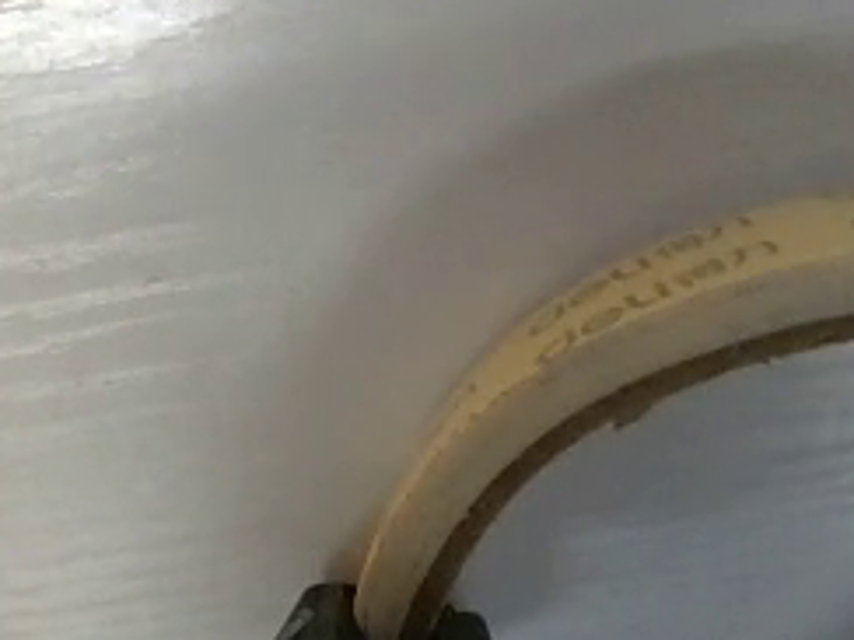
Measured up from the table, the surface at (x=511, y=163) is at 0.0 inches.
